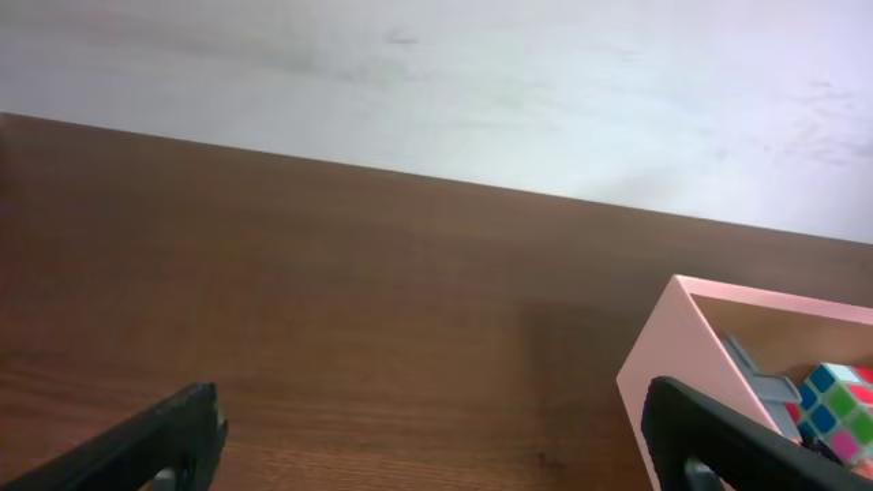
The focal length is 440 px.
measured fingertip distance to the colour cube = 34.1 cm
